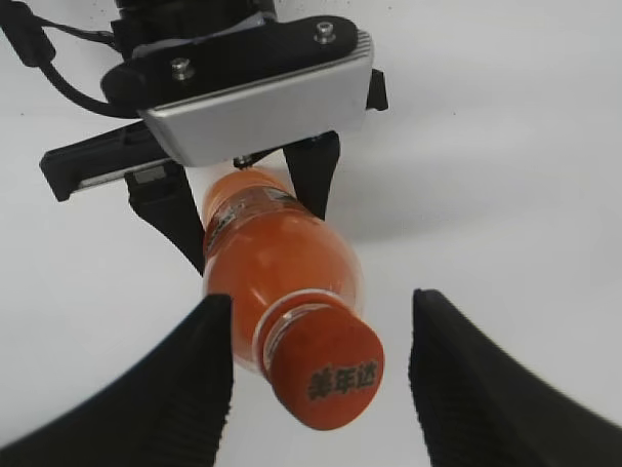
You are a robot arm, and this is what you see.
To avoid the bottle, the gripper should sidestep right.
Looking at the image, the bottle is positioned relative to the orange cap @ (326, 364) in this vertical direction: up.
